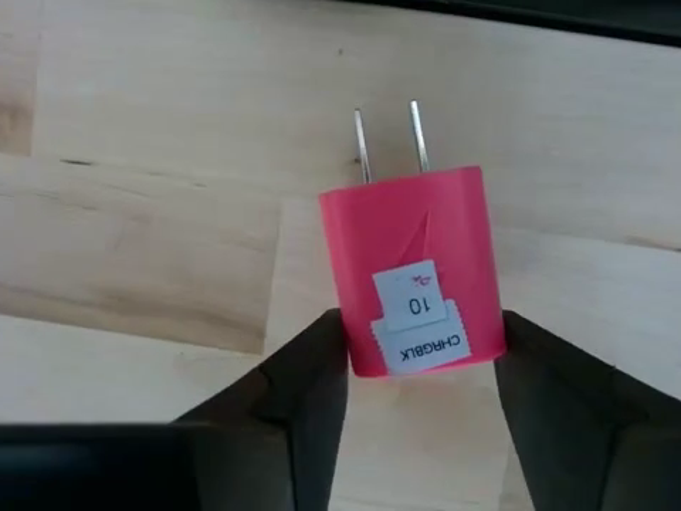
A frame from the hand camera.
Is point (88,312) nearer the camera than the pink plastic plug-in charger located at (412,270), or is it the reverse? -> I'd say the pink plastic plug-in charger located at (412,270).
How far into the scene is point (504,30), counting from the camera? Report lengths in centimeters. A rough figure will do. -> I'd say 11 centimetres.
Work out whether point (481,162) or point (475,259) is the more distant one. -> Point (481,162) sits farther back.
